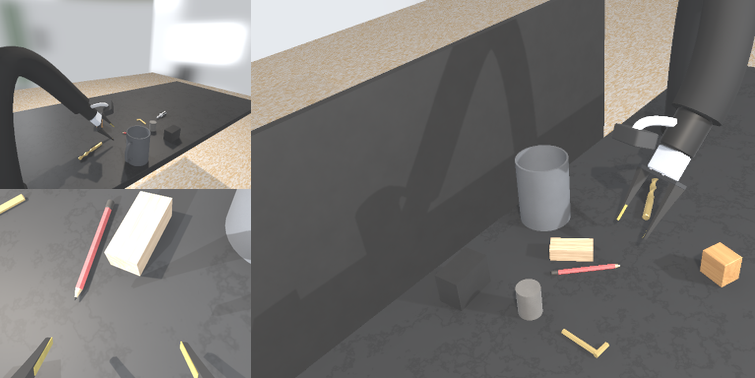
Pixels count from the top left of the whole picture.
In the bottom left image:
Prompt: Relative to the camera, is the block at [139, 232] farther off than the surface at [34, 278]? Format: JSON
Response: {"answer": false}

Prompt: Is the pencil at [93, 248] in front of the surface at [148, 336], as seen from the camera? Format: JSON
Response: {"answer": false}

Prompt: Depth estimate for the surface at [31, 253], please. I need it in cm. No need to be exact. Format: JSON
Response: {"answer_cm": 20}

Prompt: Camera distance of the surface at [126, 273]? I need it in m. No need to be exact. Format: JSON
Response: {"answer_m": 0.18}

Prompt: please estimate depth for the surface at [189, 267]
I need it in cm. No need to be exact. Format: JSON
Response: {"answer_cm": 17}

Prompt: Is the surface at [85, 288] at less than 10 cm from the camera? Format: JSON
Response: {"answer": false}

